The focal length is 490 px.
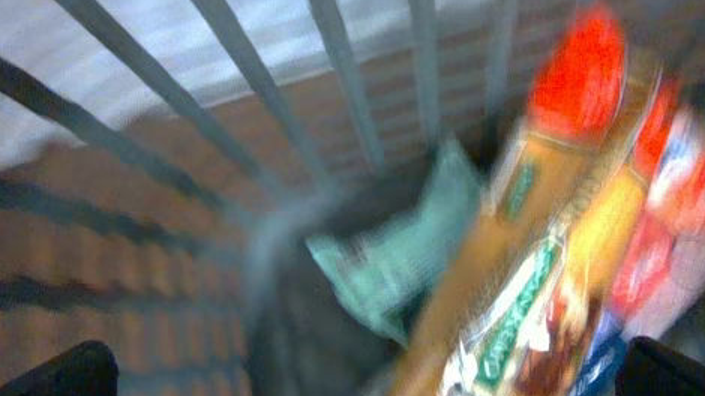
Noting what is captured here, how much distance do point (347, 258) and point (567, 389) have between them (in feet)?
0.522

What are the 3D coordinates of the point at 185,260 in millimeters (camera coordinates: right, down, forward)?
(-89, 33, 266)

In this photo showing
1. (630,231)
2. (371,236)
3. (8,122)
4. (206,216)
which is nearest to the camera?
(8,122)

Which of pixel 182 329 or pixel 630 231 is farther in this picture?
pixel 182 329

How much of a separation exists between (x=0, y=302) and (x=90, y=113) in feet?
0.239

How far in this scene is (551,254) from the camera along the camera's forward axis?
0.212 meters

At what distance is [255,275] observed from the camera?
329mm

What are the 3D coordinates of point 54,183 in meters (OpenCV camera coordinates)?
(-0.111, -0.005, 0.189)

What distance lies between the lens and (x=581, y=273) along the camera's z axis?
8.57 inches

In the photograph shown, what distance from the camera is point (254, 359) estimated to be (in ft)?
1.016

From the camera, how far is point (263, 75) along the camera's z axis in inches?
8.26

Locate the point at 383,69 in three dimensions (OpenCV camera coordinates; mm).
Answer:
(14, -59, 224)

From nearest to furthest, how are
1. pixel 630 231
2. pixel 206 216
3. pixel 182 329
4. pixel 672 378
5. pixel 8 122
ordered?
pixel 672 378
pixel 8 122
pixel 630 231
pixel 182 329
pixel 206 216

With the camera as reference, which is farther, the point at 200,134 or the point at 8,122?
the point at 200,134

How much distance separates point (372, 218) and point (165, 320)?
0.145 meters

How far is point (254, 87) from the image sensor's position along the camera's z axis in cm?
21.6

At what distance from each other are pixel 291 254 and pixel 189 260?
0.261 feet

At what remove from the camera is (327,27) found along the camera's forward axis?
192mm

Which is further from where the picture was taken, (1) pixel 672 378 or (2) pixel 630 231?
(2) pixel 630 231

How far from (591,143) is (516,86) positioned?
0.053 meters

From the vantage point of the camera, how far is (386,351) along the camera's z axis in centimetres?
30.8

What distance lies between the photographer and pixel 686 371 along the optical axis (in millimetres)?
72

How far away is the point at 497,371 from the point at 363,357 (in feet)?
0.405
